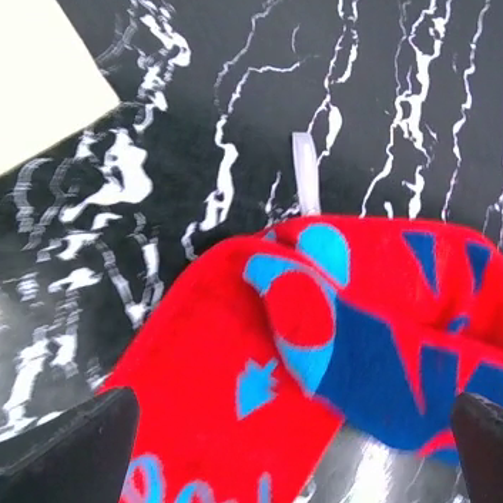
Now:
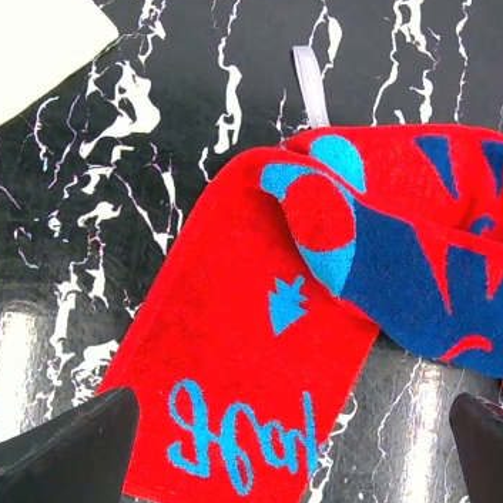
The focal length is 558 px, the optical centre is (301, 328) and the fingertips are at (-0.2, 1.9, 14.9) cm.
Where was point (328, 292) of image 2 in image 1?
[301, 384]
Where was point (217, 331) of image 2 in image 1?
[182, 409]
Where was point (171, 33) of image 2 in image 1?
[172, 106]
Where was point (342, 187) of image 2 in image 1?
[325, 282]
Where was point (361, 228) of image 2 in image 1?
[340, 327]
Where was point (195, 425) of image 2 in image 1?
out of view
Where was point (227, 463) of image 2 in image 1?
out of view
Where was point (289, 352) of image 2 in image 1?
[254, 435]
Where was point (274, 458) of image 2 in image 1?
out of view
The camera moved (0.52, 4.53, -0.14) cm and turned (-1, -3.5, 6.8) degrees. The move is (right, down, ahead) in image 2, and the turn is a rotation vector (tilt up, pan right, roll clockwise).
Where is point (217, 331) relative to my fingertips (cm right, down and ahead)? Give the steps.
Match in image 1: (182, 409)
Lens distortion: small
Without the rotation = (182, 409) rotated by (1, 3.5, -6.8) degrees = (227, 410)
Disparity in y = 410 - 331 = 79 px
Pixels from centre = 410 - 328 = 82 px
Depth = (focal length * move down - pixels from centre * move ahead) / disparity = (558 * 4.53 - 82 * (-0.14)) / 79 = (2527.74 - (-11.48)) / 79 = 2539.22 / 79 = 32.1 cm
Right of the camera = (x - centre x) * depth / focal length = (217 - 301) * 32.1 / 558 = -4.8 cm
Down from the camera = (y - centre y) * depth / focal length = (331 - 328) * 32.1 / 558 = 0.2 cm
From the fingertips = (right, down, depth) - fingertips = (-4.8, 0.2, 32.1) - (-0.2, 1.9, 14.9) = (-4.6, -1.7, 17.2) cm
If I closed now, would that point be between the fingertips? no
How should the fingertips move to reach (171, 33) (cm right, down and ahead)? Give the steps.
Match in image 1: (172, 106)
Lens distortion: small
Without the rotation = (172, 106) rotated by (1, 3.5, -6.8) degrees = (181, 113)
Disparity in y = 113 - 33 = 80 px
Pixels from centre = 113 - 328 = -215 px
Depth = (focal length * move down - pixels from centre * move ahead) / disparity = (558 * 4.53 - (-215) * (-0.14)) / 80 = (2527.74 - 30.1) / 80 = 2497.64 / 80 = 31.2 cm
Right of the camera ≈ -7.3 cm
Down from the camera ≈ -16.7 cm
From the fingertips = (right, down, depth) - fingertips = (-7.3, -16.7, 31.2) - (-0.2, 1.9, 14.9) = (-7.1, -18.6, 16.3) cm
If I closed now, would that point be between the fingertips? no
